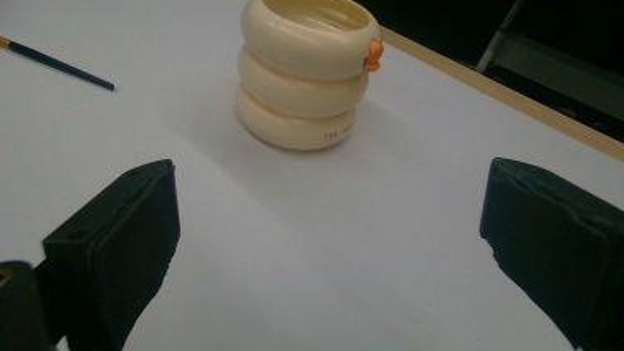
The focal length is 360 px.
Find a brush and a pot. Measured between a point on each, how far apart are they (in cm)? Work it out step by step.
Brush: pixel (45, 58), depth ≈ 31.3 cm
Pot: pixel (305, 67), depth ≈ 23.5 cm
Gap in the image plane ≈ 22.7 cm
Depth gap = 31.3 - 23.5 = 7.8 cm
Straight-line distance = sqrt(gap in the image plane^2 + depth gap^2) = sqrt(22.7^2 + 7.8^2) = 24.0 cm
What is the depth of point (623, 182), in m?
0.343
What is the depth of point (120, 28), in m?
0.383
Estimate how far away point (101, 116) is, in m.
0.279
